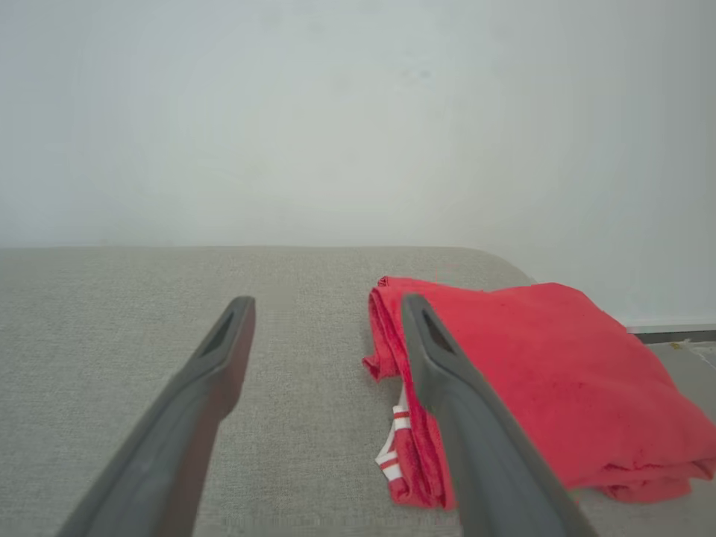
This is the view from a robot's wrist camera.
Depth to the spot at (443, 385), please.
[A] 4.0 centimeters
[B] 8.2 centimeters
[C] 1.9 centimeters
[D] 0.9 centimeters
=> [B] 8.2 centimeters
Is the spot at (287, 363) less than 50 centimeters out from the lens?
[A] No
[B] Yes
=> [B] Yes
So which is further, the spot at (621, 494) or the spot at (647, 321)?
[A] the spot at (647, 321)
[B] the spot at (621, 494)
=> [A] the spot at (647, 321)
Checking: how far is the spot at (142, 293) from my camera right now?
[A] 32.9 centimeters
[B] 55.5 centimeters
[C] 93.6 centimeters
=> [A] 32.9 centimeters
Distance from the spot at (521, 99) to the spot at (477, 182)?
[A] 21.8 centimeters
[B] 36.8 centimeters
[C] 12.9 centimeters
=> [C] 12.9 centimeters
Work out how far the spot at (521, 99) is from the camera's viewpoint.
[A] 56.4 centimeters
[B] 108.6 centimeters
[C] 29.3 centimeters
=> [A] 56.4 centimeters
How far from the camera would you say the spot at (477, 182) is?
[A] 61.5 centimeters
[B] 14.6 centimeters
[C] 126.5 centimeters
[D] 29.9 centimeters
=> [A] 61.5 centimeters
